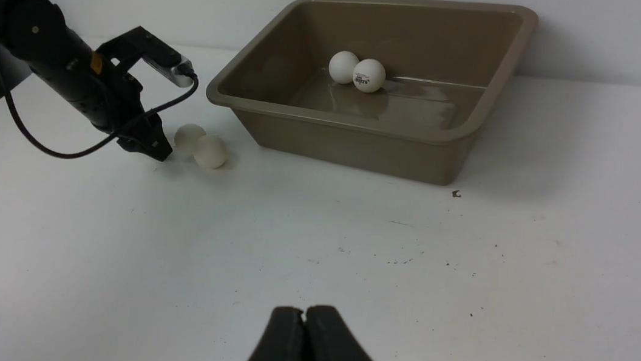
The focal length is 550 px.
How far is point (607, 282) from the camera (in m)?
0.442
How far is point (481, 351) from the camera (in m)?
0.427
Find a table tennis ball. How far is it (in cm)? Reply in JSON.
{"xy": [345, 60], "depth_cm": 69.8}
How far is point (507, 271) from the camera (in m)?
0.471
